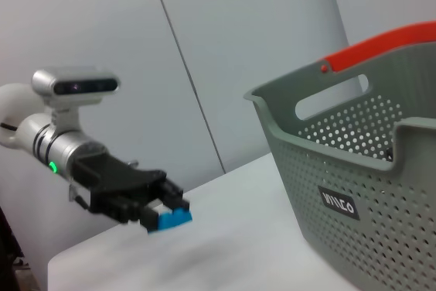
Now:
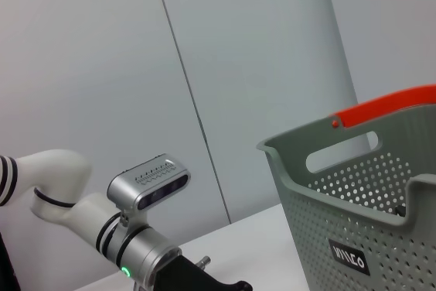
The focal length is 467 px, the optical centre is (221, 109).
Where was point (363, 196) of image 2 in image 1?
[354, 140]
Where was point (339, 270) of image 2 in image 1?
[330, 215]
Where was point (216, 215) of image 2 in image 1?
[211, 168]
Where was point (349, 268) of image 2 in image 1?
[339, 213]
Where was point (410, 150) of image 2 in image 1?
[401, 91]
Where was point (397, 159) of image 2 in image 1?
[388, 101]
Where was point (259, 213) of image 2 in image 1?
[252, 162]
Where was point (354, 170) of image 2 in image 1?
[344, 115]
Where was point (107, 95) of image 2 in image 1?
[90, 51]
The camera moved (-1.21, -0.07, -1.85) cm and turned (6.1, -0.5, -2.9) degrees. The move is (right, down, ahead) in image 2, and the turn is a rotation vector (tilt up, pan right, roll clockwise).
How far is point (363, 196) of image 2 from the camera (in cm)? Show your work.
In image 1: (354, 140)
Lens distortion: small
Corrected for the turn = (354, 140) rotated by (-6.1, 0.5, 2.9) degrees = (357, 198)
Disparity in x = 357 − 363 = -6 px, too small to triangulate
Depth by eye ≈ 63.1 cm
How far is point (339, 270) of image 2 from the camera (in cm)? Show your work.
In image 1: (330, 215)
Lens distortion: small
Corrected for the turn = (330, 215) rotated by (-6.1, 0.5, 2.9) degrees = (331, 275)
Disparity in x = 331 − 339 = -8 px, too small to triangulate
Depth by eye ≈ 45.1 cm
